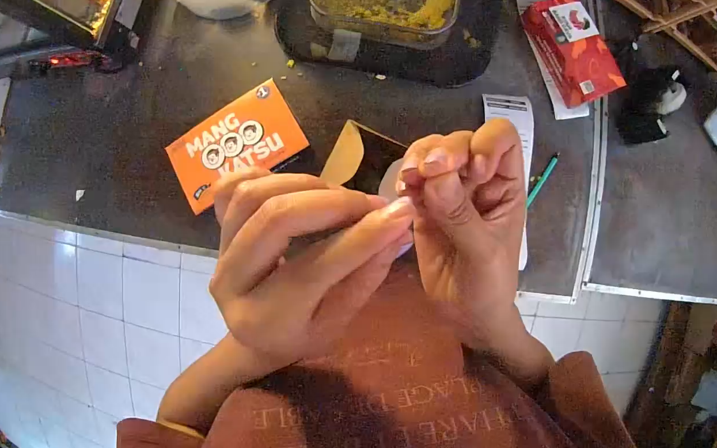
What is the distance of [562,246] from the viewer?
1.657ft

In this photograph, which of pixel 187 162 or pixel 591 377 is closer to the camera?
pixel 591 377

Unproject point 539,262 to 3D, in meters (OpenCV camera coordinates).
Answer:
(0.287, 0.058, 0.508)

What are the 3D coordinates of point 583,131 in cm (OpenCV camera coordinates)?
(37.7, -15.9, 49.6)

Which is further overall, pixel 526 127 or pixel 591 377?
pixel 526 127

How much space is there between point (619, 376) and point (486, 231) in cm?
185.9

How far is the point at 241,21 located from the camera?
46.9 cm

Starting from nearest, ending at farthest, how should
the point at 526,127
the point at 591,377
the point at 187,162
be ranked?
the point at 591,377 → the point at 187,162 → the point at 526,127

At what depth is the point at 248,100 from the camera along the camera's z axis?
0.42m

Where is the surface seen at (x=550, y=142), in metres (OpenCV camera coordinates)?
(0.304, -0.132, 0.495)

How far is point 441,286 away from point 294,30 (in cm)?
45.3

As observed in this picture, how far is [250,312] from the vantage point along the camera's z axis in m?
0.13

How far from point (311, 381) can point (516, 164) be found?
0.597ft

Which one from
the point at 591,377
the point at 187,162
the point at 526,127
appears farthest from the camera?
the point at 526,127

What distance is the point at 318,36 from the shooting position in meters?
0.47

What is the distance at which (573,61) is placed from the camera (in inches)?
16.78

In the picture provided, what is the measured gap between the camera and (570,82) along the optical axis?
0.44 meters

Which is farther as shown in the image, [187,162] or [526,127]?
[526,127]

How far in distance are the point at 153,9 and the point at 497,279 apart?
60.4 centimetres

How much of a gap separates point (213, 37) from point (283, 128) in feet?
0.72

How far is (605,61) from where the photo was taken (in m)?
0.42

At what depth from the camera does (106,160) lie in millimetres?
451

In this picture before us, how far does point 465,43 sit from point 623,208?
391mm
